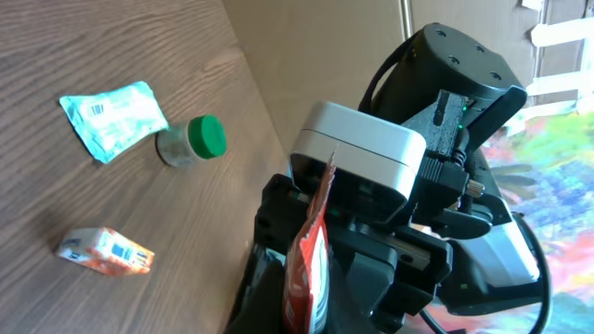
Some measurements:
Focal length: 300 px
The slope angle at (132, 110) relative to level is 10°.
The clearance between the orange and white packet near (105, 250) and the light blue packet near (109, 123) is 8.8 centimetres.
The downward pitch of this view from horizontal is 17°.
